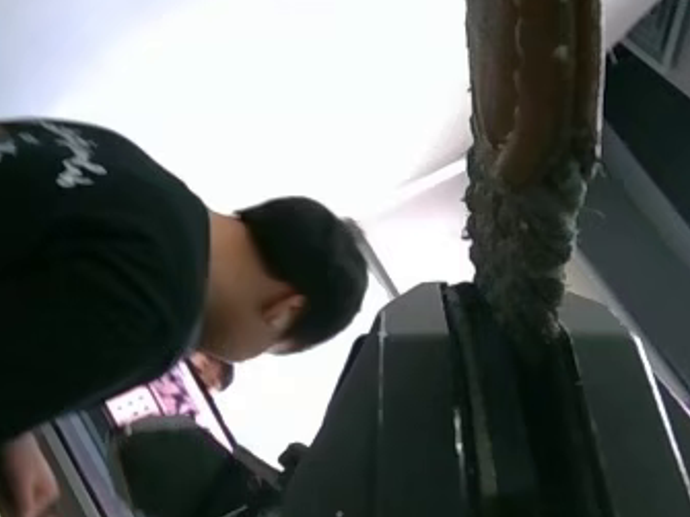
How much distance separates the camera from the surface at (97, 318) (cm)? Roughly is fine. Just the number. 89
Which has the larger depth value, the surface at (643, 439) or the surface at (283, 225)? surface at (283, 225)
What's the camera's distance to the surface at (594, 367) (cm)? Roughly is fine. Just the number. 7
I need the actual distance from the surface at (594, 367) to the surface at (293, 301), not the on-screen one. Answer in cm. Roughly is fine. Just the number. 106
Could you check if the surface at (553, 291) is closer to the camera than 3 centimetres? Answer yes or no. No
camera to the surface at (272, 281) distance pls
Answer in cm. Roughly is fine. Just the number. 111
